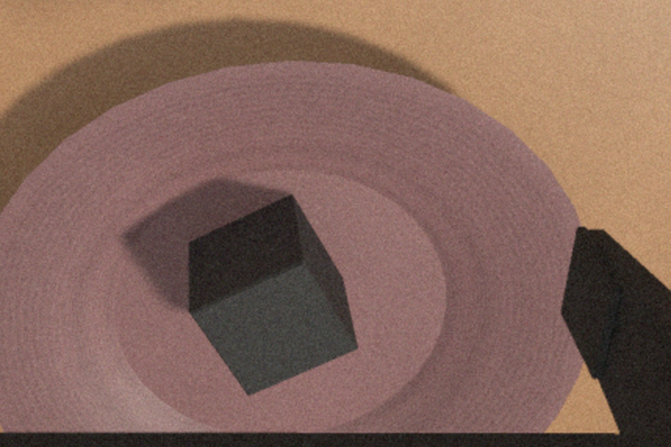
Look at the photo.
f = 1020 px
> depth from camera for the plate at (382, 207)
229 mm
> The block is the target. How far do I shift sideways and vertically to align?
11 mm to the right, then 44 mm down
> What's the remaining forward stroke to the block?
54 mm
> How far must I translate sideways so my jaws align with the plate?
37 mm to the right
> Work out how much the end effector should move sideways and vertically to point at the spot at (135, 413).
21 mm to the left, then 97 mm down
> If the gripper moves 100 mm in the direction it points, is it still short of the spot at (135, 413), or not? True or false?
False
